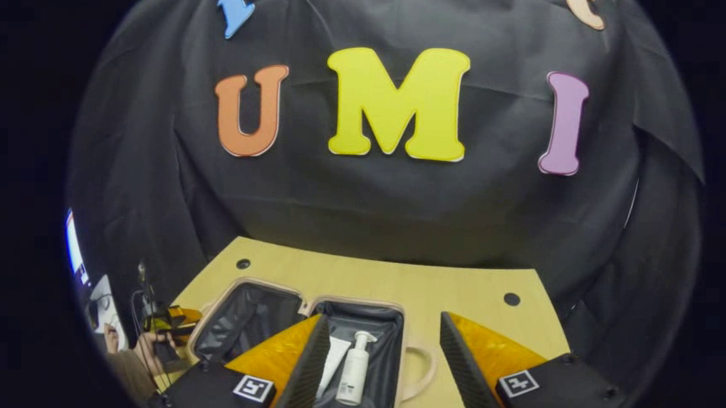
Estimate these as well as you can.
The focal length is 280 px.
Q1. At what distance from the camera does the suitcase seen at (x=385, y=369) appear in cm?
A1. 44.9

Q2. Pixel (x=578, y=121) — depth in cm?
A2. 55.0

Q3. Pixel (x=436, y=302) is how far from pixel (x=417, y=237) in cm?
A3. 22.9

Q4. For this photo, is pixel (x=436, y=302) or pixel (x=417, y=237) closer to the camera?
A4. pixel (x=436, y=302)

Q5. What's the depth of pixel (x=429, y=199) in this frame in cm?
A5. 74.5

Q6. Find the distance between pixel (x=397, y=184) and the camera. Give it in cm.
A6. 75.2

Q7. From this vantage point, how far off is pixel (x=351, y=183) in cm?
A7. 78.1

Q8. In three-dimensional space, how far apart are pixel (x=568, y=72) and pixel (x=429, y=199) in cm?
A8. 59.0

